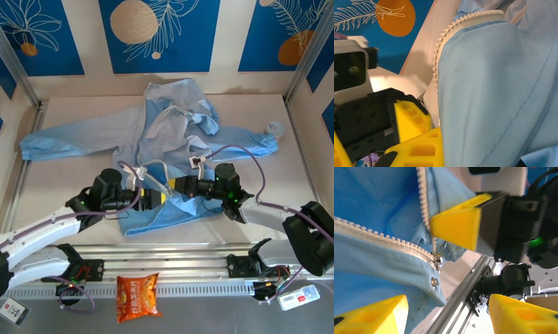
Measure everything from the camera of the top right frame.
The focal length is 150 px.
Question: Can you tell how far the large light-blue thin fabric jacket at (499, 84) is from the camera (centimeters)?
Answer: 6.5 centimeters

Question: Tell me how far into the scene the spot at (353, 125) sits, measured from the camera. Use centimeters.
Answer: 16.3 centimeters

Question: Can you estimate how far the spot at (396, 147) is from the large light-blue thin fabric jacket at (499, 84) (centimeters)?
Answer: 5.3 centimeters

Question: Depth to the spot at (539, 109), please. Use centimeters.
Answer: 6.1 centimeters

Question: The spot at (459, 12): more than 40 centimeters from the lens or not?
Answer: yes

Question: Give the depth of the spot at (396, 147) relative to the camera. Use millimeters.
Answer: 68 millimeters

